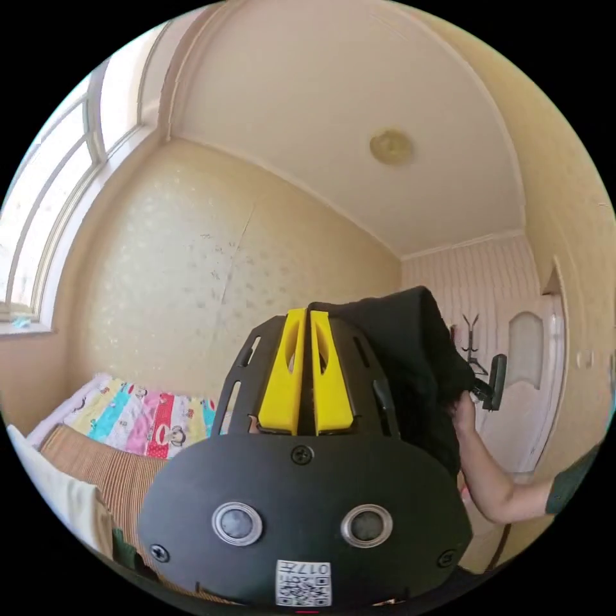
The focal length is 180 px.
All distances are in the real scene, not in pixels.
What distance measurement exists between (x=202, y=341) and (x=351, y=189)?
304.7 centimetres

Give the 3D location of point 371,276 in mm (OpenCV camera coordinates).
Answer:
(1147, -739, 3348)

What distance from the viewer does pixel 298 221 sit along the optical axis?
2468mm

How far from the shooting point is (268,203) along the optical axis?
220.5cm

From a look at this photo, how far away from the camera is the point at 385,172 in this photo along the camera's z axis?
204.4cm

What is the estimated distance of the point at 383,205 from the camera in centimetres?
266.7

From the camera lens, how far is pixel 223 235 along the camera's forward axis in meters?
1.87

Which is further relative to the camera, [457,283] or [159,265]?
[457,283]

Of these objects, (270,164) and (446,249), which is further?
(446,249)

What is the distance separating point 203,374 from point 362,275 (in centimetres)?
293.5

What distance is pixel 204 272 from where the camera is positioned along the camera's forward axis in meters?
1.75

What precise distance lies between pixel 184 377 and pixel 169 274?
1.09 m

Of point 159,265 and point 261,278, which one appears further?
point 261,278

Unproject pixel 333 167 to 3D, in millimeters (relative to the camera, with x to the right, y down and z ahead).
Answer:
(319, -2176, 2148)

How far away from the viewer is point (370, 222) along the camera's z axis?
10.344ft

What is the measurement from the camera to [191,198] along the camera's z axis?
1631 millimetres

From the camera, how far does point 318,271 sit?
8.611 ft

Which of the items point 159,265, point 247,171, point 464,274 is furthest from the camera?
point 464,274

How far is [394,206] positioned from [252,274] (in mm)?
2634

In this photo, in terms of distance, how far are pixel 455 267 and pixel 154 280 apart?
16.125ft

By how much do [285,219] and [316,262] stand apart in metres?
0.77

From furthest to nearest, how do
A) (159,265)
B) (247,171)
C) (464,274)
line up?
(464,274) → (247,171) → (159,265)

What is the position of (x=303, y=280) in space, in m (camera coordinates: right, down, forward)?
(-0.118, -0.475, 2.470)
